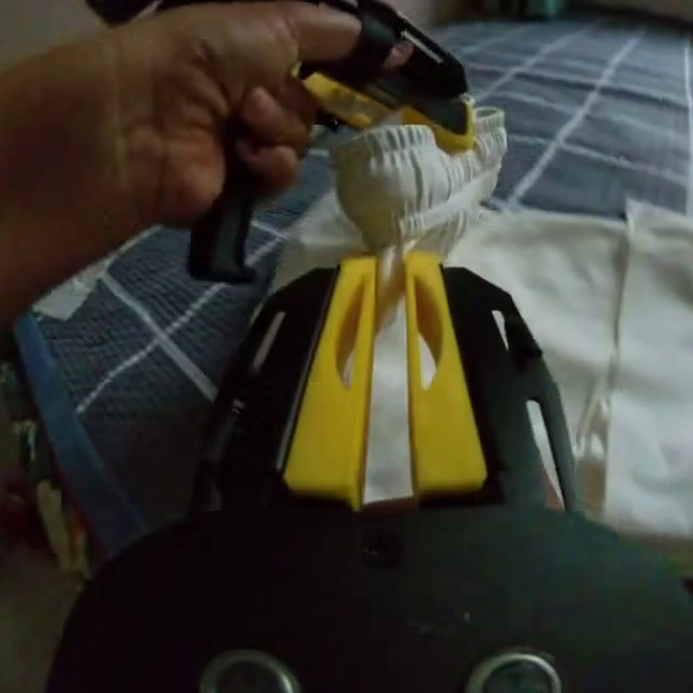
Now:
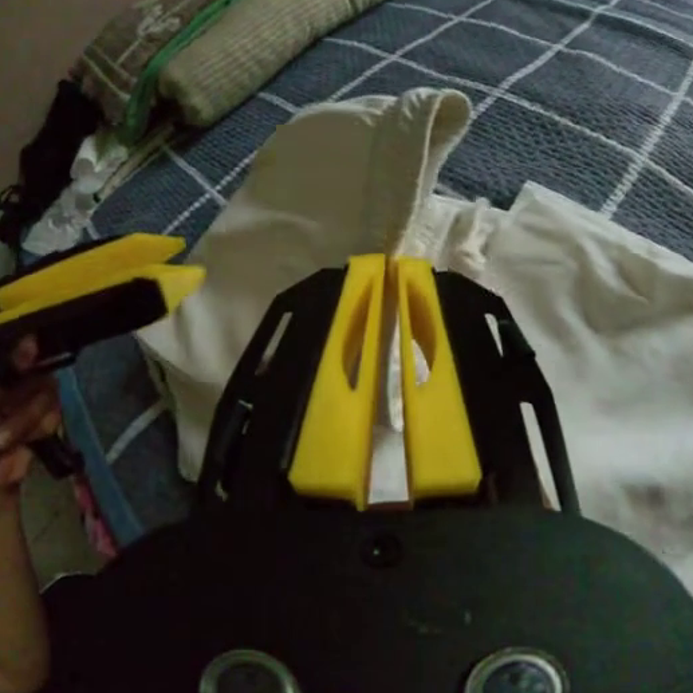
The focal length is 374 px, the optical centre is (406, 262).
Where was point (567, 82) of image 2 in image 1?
[606, 134]
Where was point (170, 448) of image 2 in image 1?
hidden
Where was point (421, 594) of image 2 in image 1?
on the gripper
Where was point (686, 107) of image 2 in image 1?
out of view
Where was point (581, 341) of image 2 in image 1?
out of view
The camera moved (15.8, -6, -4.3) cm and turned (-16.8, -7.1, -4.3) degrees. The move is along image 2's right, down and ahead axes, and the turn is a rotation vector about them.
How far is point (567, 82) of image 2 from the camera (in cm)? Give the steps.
Same point in image 1: (606, 134)
Lens distortion: too large to triangulate
Estimated depth ≈ 41.5 cm
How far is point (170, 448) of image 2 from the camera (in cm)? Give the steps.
Same point in image 1: hidden, so can't triangulate
Estimated depth ≈ 25.8 cm
